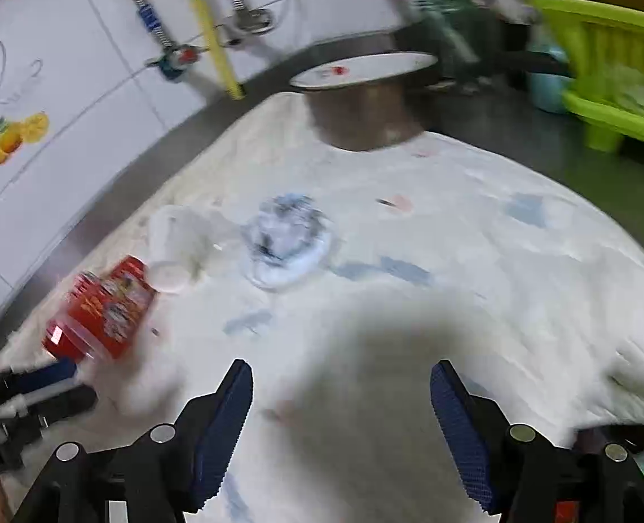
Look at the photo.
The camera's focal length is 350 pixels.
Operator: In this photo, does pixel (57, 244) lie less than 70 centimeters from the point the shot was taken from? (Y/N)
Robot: Y
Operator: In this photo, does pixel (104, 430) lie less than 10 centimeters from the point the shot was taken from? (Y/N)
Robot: N
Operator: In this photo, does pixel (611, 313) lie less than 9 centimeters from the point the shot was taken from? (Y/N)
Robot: N
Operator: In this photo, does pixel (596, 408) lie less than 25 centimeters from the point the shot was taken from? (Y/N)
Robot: Y
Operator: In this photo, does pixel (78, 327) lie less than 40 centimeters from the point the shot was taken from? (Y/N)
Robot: Y
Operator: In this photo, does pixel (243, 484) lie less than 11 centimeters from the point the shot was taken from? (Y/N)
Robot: N
